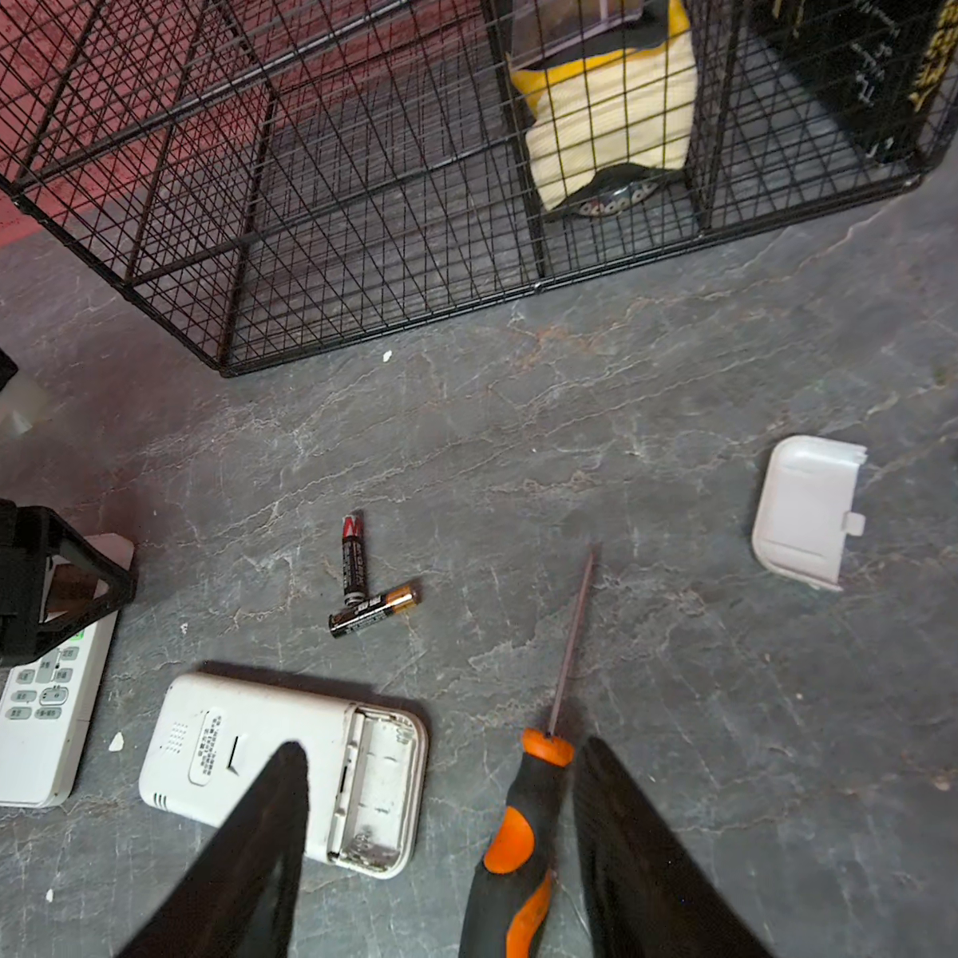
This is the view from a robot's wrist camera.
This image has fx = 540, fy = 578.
- Counting items across the picture from one side, which side, left or right, should you count from for the slim remote at (41,729) to be counted before the wide remote at (247,739)?
= left
- Suppose I mirror this picture across its vertical axis. Would the slim remote at (41,729) then appear on the left or right?
= right
